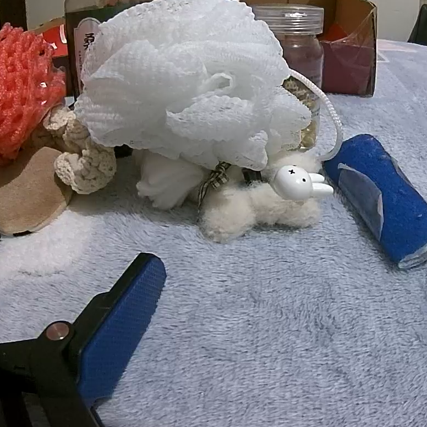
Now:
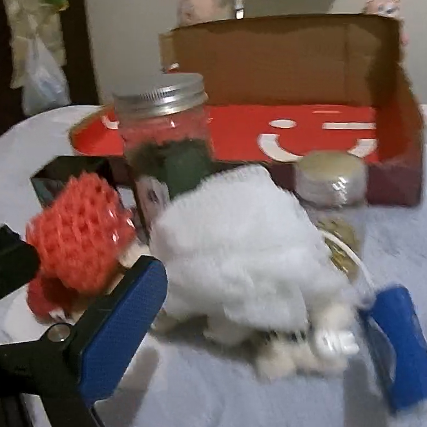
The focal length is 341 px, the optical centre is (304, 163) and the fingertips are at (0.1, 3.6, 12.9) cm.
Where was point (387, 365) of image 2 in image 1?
[369, 206]
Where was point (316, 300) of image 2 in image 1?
[274, 130]
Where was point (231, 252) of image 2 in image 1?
[182, 34]
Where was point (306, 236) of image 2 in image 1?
[266, 39]
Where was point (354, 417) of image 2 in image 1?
[341, 270]
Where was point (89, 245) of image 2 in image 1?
[13, 86]
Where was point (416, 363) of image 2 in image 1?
[406, 200]
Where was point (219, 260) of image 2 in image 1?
[167, 43]
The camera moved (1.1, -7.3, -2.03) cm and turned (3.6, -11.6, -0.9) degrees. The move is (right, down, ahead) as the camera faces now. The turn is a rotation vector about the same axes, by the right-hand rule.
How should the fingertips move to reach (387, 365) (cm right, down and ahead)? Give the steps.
In image 1: (369, 206)
Lens distortion: too large to triangulate
Estimated depth ≈ 14.2 cm
Right of the camera ≈ 4.0 cm
Down from the camera ≈ 9.9 cm
Offset = (right, down, depth) - fingertips = (4.0, 9.9, 14.2) - (0.1, 3.6, 12.9) = (3.9, 6.3, 1.3) cm
Between the fingers? no
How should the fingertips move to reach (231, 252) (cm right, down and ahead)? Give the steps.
In image 1: (182, 34)
Lens distortion: noticeable, but triangulation still works here
With the camera's turn undone = (182, 34) rotated by (-3.6, 11.6, 0.9) degrees = (259, 62)
Shift in y = 62 - 252 = -190 px
Pixels from centre = 62 - 163 = -101 px
Depth = (focal length * move down - pixels from centre * move ahead) / shift = (341 * (-7.3) - (-101) * (-2.03)) / (-190) = (-2489.3 - 205.03) / (-190) = -2694.33 / (-190) = 14.2 cm
Right of the camera ≈ -3.2 cm
Down from the camera ≈ 3.9 cm
Offset = (right, down, depth) - fingertips = (-3.2, 3.9, 14.2) - (0.1, 3.6, 12.9) = (-3.3, 0.3, 1.3) cm
Between the fingers? maybe
